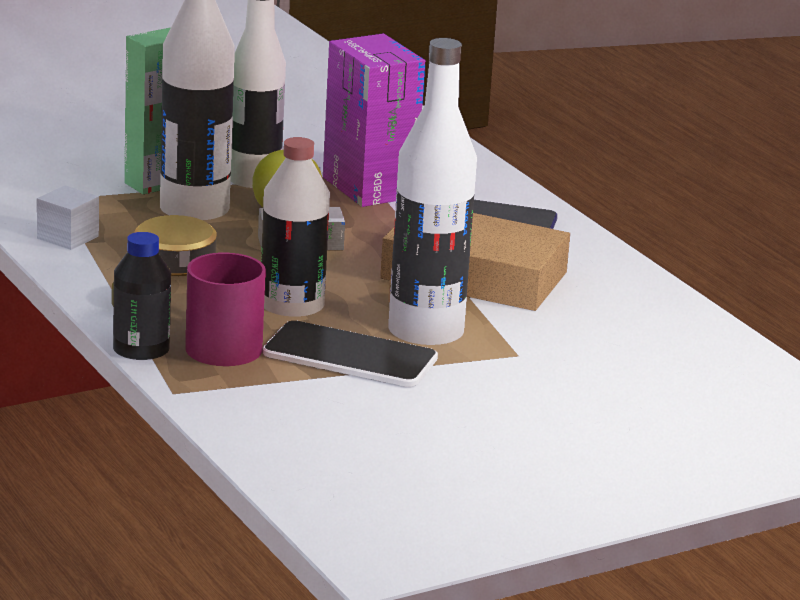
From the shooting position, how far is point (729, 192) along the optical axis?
16.109ft

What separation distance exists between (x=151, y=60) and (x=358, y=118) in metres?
0.233

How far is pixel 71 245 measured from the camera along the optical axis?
2.729 m

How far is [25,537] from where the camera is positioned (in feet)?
11.905

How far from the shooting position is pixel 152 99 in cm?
283.2

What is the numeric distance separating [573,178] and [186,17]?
2.256 m

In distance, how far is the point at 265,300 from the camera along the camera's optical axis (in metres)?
2.624

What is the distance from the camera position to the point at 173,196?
2.814 meters

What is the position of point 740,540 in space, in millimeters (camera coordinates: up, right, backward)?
(-344, 487, -3734)

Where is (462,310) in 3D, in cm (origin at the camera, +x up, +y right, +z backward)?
(-1.0, 6.2, -258.4)

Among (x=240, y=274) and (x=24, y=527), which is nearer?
(x=240, y=274)

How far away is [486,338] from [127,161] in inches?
20.40

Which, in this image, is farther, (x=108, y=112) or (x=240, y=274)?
(x=108, y=112)

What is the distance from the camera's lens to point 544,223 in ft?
9.337

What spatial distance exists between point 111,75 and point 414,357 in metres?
0.836

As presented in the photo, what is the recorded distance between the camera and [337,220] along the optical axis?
2.756 metres

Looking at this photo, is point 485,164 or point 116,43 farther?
point 116,43

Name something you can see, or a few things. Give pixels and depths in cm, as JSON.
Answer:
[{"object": "box", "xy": [369, 114], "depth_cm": 283.2}, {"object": "block", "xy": [67, 217], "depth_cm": 271.8}]
